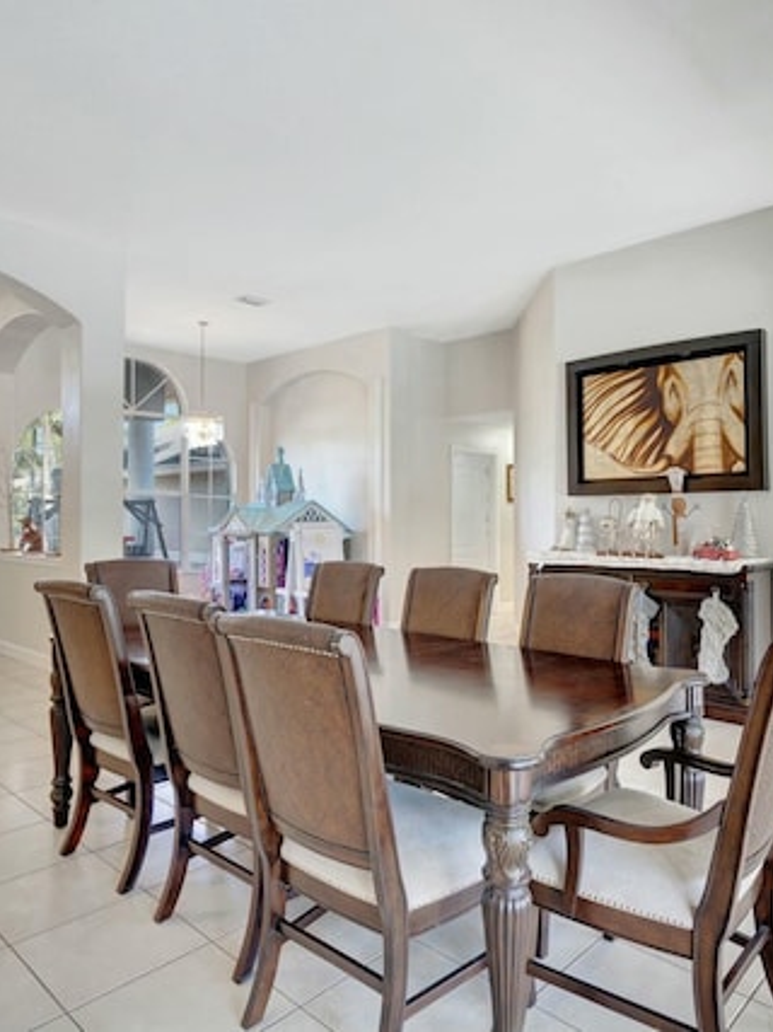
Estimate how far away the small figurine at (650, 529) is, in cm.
455.5
